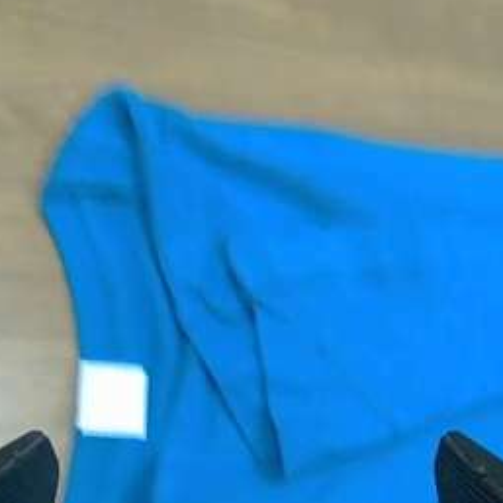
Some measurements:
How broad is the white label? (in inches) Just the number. 1.0
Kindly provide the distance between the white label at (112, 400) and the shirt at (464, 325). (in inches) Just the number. 6.0
